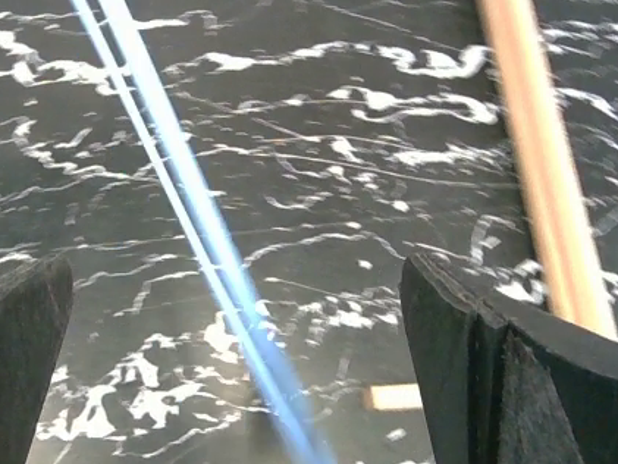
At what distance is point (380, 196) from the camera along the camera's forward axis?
0.392m

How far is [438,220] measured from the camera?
1.296 feet

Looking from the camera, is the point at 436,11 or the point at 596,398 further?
the point at 436,11

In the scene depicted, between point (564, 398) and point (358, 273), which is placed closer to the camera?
point (564, 398)

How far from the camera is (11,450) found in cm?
11.0

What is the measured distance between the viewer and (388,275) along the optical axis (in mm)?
377

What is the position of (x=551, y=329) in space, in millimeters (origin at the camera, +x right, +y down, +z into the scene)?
(39, 16, 96)

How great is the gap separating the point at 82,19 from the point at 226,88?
115mm

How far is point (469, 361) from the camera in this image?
109mm

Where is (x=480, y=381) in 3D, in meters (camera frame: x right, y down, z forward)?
(0.030, 0.026, 0.104)

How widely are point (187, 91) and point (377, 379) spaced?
226 mm

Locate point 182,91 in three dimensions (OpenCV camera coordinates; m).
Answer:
(-0.087, -0.097, 0.388)

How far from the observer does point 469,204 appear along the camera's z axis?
0.403m

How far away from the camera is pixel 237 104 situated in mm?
393

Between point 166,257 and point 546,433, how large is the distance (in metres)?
0.297

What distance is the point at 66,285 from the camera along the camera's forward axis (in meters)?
0.141

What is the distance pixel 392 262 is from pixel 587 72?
231mm

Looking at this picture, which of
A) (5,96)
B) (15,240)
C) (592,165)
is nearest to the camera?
(15,240)

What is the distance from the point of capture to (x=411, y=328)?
0.146 meters

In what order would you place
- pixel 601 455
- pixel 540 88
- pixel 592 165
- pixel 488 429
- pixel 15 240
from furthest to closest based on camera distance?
1. pixel 592 165
2. pixel 540 88
3. pixel 15 240
4. pixel 488 429
5. pixel 601 455

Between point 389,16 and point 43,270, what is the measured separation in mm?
378

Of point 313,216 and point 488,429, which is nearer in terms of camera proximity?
point 488,429

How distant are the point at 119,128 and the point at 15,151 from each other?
67mm
